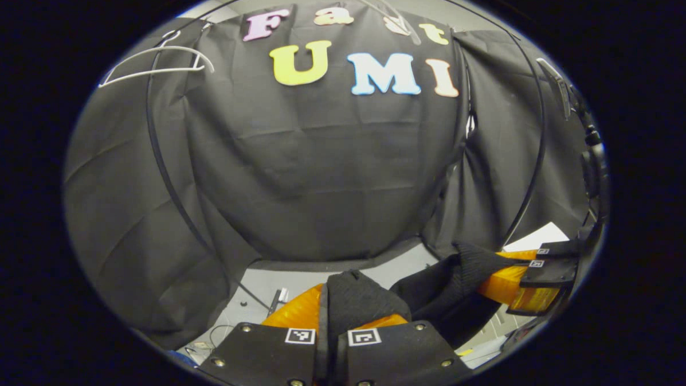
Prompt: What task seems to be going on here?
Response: Handling a piece of dark cloth

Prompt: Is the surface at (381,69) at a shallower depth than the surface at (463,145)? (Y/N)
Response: Y

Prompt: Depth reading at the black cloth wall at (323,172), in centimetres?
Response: Around 89.6 centimeters

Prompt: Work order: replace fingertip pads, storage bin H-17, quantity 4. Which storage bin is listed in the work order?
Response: The work order lists storage bin H-17.

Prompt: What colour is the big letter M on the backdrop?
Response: The letter M is white with a blue edge.

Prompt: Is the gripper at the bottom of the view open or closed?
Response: The gripper looks nearly closed, with dark fabric between its fingers.

